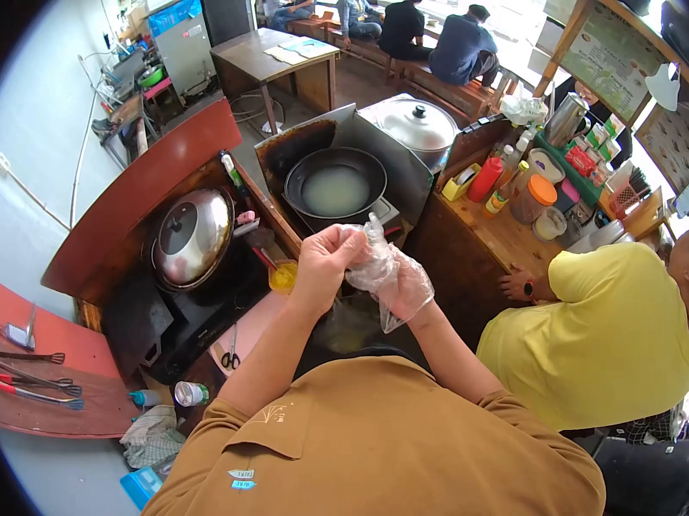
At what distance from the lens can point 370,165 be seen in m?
0.837

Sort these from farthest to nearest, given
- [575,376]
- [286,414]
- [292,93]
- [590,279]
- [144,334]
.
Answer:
1. [292,93]
2. [144,334]
3. [575,376]
4. [590,279]
5. [286,414]

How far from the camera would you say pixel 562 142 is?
75.8 cm

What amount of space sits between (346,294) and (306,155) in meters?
0.621

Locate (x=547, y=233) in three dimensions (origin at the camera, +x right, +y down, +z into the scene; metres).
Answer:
(0.766, -0.101, 0.788)

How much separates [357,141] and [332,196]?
23.0cm

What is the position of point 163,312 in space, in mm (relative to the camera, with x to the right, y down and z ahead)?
(-562, 162, 668)

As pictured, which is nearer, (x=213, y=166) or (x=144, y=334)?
(x=144, y=334)

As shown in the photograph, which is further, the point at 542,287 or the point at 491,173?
the point at 491,173

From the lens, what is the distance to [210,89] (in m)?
2.508

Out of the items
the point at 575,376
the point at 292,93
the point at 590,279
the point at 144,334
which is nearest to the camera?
the point at 590,279

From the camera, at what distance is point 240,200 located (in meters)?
0.816

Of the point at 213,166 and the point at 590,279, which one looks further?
the point at 213,166

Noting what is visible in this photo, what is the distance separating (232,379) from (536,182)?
40.97 inches

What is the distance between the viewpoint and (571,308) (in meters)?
0.370

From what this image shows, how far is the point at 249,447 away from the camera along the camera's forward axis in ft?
0.652

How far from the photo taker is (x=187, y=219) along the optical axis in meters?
0.630

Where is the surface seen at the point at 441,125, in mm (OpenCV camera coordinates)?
(378, -536, 917)

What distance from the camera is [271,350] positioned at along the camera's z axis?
1.090ft

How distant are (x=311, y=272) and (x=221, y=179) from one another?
63.9cm

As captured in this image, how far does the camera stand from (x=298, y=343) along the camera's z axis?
1.152 ft

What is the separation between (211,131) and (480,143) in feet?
3.010

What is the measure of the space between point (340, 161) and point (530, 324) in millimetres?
751
